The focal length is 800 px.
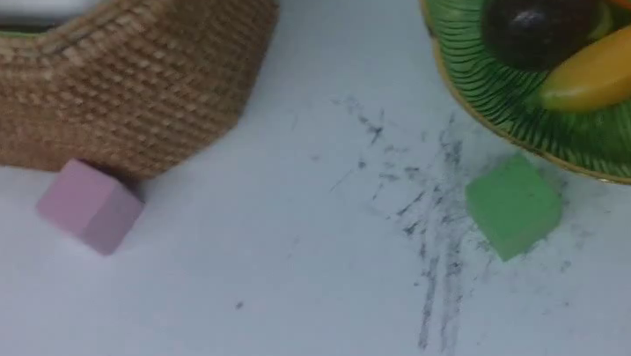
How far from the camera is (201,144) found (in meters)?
0.480

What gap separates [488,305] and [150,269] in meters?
0.189

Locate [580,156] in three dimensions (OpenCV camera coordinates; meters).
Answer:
(0.137, -0.011, 0.403)

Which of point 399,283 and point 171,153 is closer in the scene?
point 399,283

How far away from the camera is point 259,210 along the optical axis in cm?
45.9

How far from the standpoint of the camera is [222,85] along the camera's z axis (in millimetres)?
458

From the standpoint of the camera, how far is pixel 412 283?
41.7 cm

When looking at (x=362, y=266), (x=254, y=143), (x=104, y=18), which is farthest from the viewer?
(x=254, y=143)

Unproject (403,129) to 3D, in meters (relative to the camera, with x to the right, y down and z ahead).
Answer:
(0.051, -0.028, 0.458)

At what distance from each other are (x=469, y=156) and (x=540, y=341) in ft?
0.360

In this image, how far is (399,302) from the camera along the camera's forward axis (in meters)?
0.414

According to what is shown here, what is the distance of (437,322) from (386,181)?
87 millimetres

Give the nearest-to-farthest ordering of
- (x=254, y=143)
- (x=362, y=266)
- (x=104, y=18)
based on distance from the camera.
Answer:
(x=104, y=18) < (x=362, y=266) < (x=254, y=143)

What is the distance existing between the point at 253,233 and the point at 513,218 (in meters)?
0.149

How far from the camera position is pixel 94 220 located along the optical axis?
17.44 inches

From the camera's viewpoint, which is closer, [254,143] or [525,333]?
[525,333]

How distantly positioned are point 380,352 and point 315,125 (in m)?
0.142

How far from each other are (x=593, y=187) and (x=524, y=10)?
10.1 cm

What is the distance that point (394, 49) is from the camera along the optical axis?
483 mm

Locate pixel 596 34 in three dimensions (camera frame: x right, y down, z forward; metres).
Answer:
(0.153, -0.078, 0.422)

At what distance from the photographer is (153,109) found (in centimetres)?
43.3

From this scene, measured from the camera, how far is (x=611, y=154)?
40.5cm
